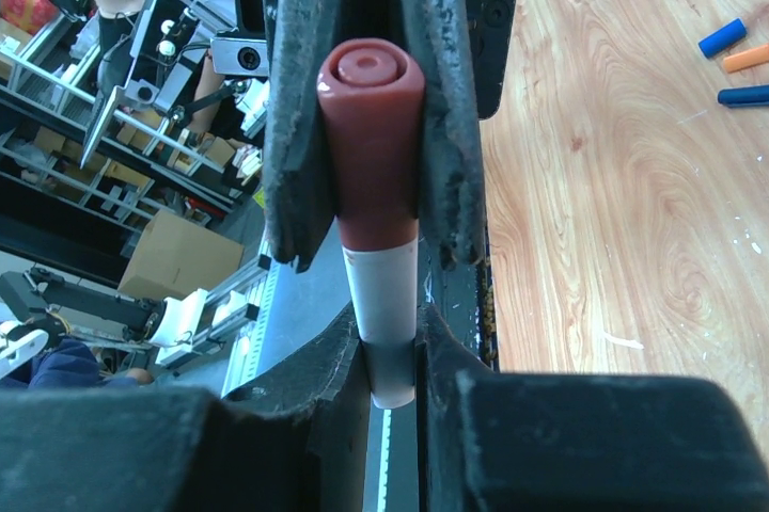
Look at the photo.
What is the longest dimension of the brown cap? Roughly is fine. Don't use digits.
four centimetres
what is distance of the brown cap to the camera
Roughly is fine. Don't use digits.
six centimetres
